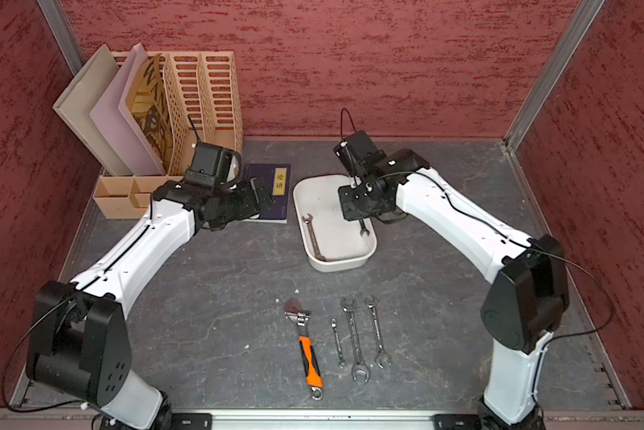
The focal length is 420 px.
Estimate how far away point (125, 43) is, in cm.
102.4
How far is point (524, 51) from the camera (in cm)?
104.6
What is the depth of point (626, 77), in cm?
85.3
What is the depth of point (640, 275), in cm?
81.7
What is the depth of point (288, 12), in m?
0.955
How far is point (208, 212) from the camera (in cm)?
64.4
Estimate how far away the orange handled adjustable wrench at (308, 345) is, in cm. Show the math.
Opposite edges: (292, 297), (323, 393)
Physical size ≈ 20.1 cm
Apparent size = sqrt((323 - 292)^2 + (393 - 297)^2) = 101 px
Distance = focal length * physical size / apparent size = 420 * 20.1 / 101 = 83.6 cm
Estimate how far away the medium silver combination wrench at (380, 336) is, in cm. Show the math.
Opposite edges: (374, 303), (385, 370)
Physical size ≈ 13.5 cm
Apparent size = sqrt((385 - 374)^2 + (370 - 303)^2) = 68 px
Distance = focal length * physical size / apparent size = 420 * 13.5 / 68 = 83.4 cm
